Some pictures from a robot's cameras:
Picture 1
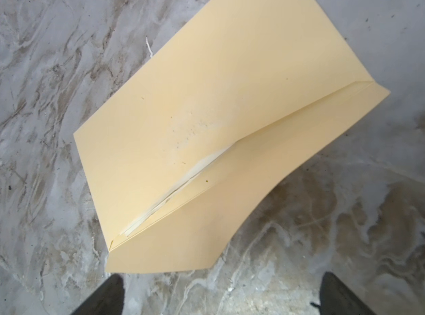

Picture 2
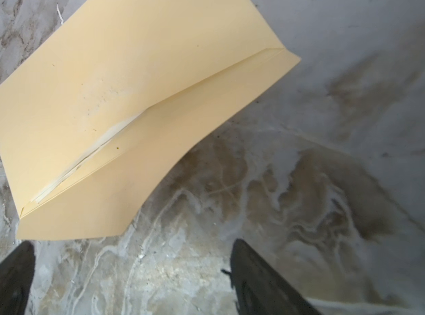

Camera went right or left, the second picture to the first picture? left
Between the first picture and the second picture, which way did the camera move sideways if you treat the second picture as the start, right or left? left
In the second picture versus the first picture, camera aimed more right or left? right
